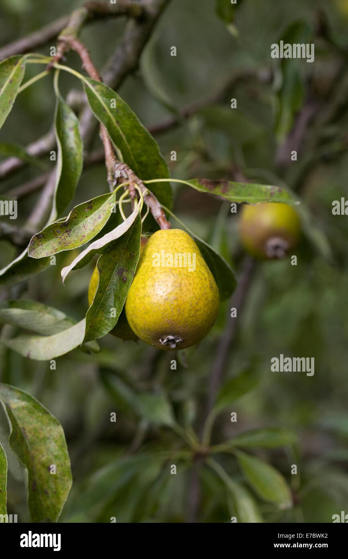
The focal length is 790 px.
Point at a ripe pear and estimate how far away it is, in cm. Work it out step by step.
Pixel: (172, 293)
Opposite edges: (172, 229), (172, 349)
Apparent span = 349 - 229 = 120 px
Actual span ≈ 7.8 cm
Distance = focal length · actual span / apparent span = 790 · 7.8 / 120 = 51.4 cm
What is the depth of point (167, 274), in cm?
50.9
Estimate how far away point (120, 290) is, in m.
0.531
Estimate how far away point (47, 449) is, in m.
0.579
